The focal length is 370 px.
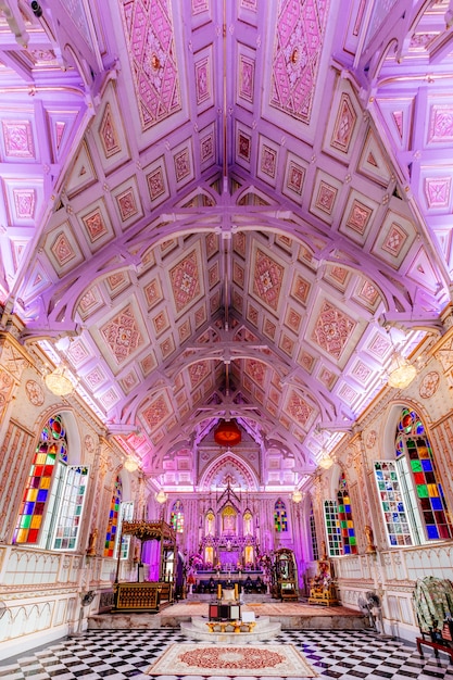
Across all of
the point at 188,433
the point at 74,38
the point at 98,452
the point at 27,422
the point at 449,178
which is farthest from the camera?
the point at 188,433

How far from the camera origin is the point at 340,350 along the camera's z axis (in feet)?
36.4

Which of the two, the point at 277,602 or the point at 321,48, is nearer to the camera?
the point at 321,48

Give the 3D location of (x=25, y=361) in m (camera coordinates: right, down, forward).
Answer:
(-4.08, 0.43, 7.47)

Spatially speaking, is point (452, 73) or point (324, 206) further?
point (324, 206)

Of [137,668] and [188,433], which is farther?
[188,433]

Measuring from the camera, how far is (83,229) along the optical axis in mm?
8102

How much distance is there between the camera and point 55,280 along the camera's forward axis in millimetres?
8203

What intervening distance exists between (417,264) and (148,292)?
7193mm

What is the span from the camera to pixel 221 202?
9992mm

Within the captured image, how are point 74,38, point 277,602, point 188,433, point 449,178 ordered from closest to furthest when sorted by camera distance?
point 74,38 < point 449,178 < point 277,602 < point 188,433

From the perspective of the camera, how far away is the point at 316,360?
1249cm

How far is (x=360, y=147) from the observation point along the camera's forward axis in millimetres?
7137

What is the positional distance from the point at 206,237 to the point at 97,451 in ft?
25.1

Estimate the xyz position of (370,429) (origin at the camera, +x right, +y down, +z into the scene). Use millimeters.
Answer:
(4319, 2679, 10984)

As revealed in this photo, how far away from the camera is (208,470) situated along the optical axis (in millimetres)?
22500

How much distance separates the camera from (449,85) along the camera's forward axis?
574 centimetres

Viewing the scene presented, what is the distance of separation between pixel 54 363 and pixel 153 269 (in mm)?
3785

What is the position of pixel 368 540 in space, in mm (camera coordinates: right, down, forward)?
(4076, 5740, 10523)

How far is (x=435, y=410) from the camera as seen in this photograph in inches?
297

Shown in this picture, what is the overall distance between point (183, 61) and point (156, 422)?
13.3 metres

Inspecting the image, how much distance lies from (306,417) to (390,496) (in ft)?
19.3

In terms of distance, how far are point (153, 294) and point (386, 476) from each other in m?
8.53
